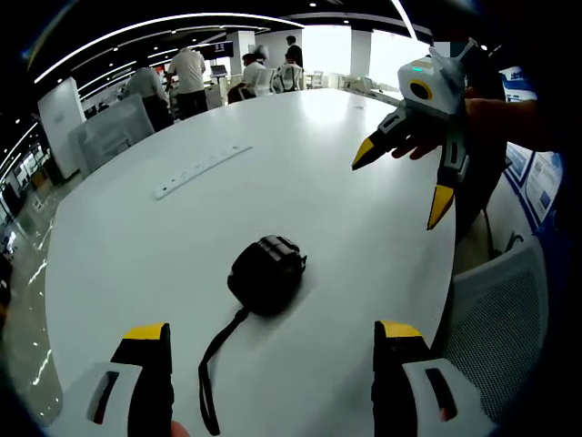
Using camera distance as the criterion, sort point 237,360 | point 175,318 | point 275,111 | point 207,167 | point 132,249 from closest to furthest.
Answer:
1. point 237,360
2. point 175,318
3. point 132,249
4. point 207,167
5. point 275,111

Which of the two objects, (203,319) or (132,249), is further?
(132,249)

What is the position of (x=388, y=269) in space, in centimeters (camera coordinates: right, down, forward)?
(16.0, 5.6, 24.7)

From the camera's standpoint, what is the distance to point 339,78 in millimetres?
3158

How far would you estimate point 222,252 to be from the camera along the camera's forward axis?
279mm

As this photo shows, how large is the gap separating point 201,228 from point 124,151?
78.1cm

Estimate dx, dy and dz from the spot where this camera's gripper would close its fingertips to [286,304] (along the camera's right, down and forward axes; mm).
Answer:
(6, 33, 111)

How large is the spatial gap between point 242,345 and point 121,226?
0.367 m

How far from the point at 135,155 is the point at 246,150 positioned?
514mm

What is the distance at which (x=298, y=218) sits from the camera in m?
0.315

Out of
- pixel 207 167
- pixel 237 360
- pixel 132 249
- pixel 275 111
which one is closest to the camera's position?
pixel 237 360

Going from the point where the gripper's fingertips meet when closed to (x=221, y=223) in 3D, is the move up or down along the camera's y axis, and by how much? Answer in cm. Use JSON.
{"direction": "up", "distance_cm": 7.0}

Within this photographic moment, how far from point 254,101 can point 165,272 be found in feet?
3.306

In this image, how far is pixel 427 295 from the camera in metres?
0.212

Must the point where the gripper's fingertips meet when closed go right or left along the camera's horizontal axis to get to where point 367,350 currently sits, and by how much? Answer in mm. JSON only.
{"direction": "right", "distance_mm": 102}

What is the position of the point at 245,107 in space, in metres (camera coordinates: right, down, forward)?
(-0.169, -0.600, 0.799)

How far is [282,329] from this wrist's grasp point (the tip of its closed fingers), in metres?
0.108

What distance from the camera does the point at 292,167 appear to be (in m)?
0.414

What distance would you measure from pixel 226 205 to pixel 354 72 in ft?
14.882

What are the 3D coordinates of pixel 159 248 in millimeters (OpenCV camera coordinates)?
(-206, 32, 286)

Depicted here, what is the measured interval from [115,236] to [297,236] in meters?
0.387

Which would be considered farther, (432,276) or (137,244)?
(137,244)

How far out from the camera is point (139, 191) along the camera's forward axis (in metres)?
0.401

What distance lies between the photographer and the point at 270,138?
523mm

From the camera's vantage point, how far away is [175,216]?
0.333 metres

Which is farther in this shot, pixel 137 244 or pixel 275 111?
pixel 275 111

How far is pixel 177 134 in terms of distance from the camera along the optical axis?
63.7cm
